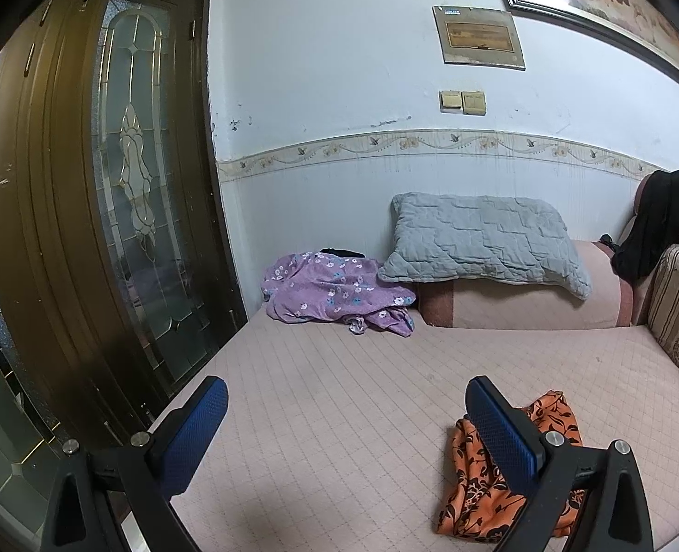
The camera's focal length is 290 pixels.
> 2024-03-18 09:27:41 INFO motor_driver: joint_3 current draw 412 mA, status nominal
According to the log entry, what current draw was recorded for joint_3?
The recorded current draw for joint_3 was 412 mA.
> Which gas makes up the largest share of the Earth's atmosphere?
Nitrogen makes up the largest share of the Earth's atmosphere.
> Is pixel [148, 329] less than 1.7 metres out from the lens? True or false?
true
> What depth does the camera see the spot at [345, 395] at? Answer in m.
0.543
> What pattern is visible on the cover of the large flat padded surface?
The cover bears a quilted diamond-shaped grid pattern.
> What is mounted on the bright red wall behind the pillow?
The wall is not bright red; it is a pale, whitish colour, with switches and a framed panel mounted on it.
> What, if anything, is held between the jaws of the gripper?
The gripper is holding nothing, as its jaws are open with no object clasped between them.
